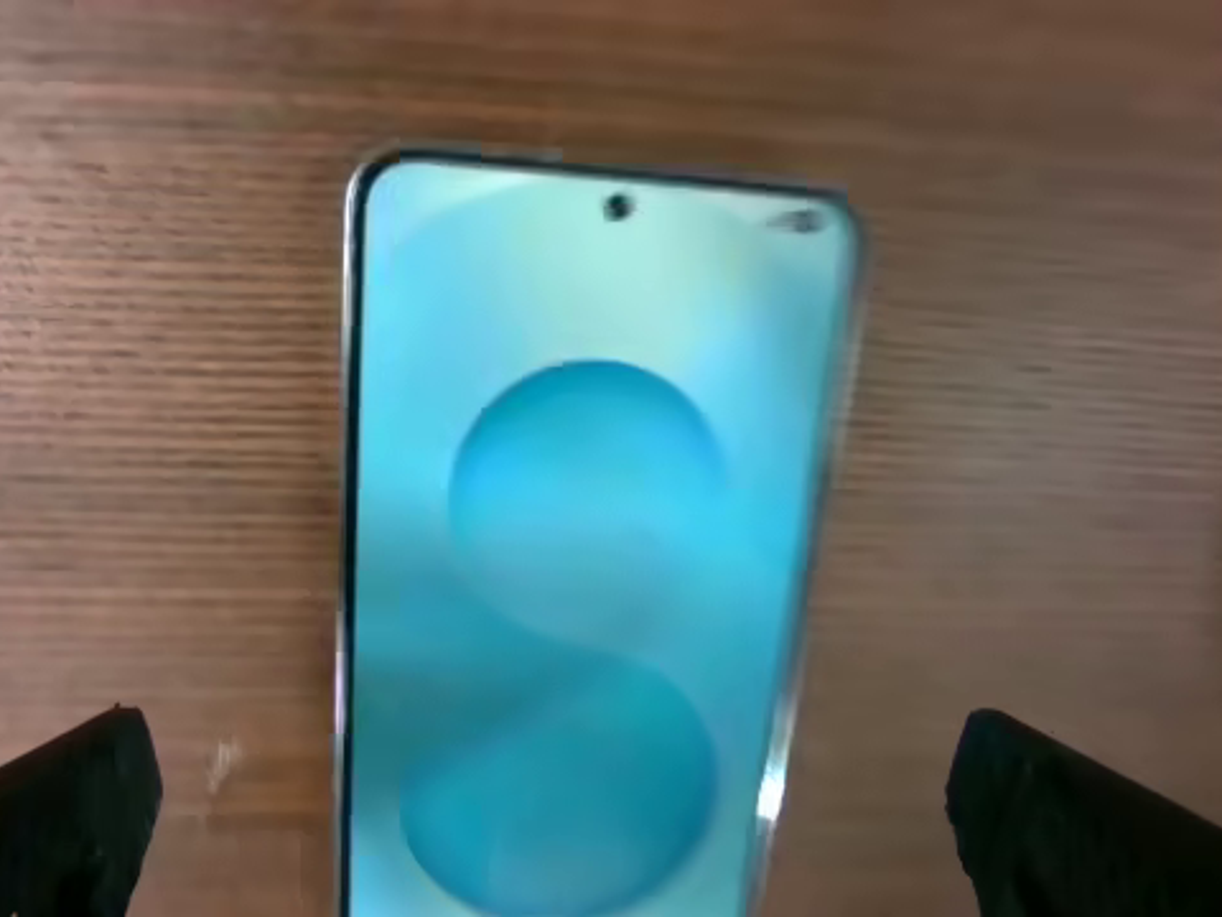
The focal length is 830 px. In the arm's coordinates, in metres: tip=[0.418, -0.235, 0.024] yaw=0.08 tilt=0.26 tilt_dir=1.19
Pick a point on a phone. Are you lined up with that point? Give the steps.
Phone: at (604, 314)
Going straight down, the gripper lands at: (536, 652)
Offset right in the image ≈ 0.010 m
Offset up in the image ≈ 0.048 m
Image right, in the arm's axes = (cos(yaw), sin(yaw)) = (cos(0.08), sin(0.08)) = (0.997, 0.080)
Image up, in the arm's axes = (-sin(yaw), cos(yaw)) = (-0.080, 0.997)
Move = offset right * image right + offset up * image up = 0.010 * (0.997, 0.080) + 0.048 * (-0.080, 0.997) = (0.006, 0.049) m
Target = tip + move = (0.418, -0.235) + (0.006, 0.049) = (0.424, -0.186) m
Distance to move = sqrt(0.006^2 + 0.049^2) = 0.049 m
Lined up (within 0.02 m)? 0.049 >= 0.02, so no
